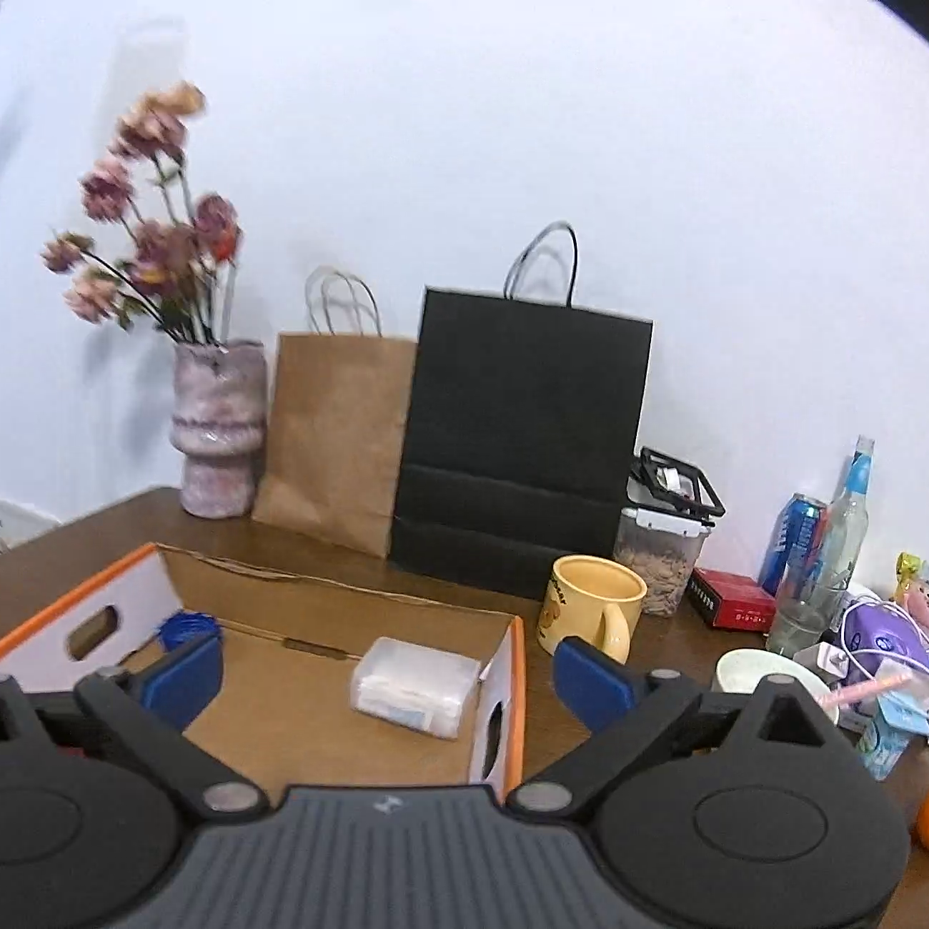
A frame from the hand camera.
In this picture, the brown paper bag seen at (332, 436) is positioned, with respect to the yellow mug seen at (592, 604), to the left.
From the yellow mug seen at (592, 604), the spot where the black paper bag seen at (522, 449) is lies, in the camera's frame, 3.7 centimeters left, 14.7 centimeters up and 11.1 centimeters forward.
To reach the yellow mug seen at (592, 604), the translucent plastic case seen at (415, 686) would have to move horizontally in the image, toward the right.
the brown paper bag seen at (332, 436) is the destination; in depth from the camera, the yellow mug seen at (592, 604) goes farther
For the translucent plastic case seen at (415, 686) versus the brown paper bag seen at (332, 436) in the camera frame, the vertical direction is down.
